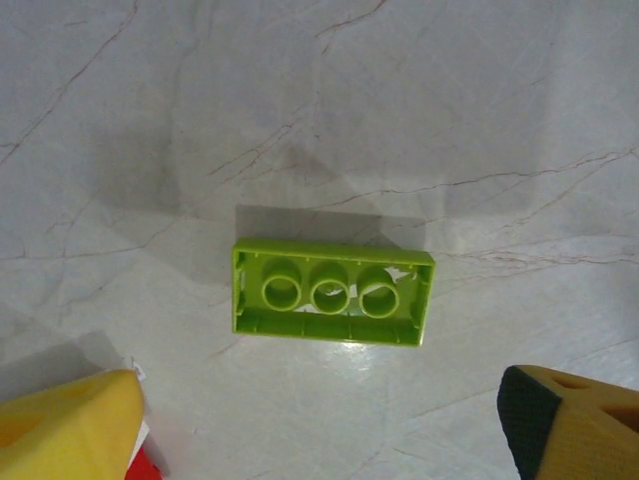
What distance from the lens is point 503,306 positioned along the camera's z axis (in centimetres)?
14.1

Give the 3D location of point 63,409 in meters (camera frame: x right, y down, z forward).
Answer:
(-0.045, 0.030, 0.070)

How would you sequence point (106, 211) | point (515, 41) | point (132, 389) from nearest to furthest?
point (132, 389)
point (515, 41)
point (106, 211)

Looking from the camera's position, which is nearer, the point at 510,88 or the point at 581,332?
the point at 510,88

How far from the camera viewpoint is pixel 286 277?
126 millimetres

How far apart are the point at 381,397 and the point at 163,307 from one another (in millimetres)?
92

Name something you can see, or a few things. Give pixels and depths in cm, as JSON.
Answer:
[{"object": "lime green lego", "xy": [333, 292], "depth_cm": 13.3}]

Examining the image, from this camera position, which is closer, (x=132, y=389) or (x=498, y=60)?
(x=132, y=389)

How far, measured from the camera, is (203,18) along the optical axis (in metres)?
0.113

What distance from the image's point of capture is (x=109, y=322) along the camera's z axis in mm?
149

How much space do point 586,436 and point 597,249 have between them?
0.295ft

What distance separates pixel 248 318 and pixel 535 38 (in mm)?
123

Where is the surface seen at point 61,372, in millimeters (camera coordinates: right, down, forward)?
(-103, 53, 158)

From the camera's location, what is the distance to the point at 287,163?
12.7 cm

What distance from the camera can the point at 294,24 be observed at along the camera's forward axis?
4.46 inches

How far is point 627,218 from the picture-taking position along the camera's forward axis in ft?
0.424

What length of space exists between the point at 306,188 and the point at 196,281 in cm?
5.3

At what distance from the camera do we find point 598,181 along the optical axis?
0.125 m
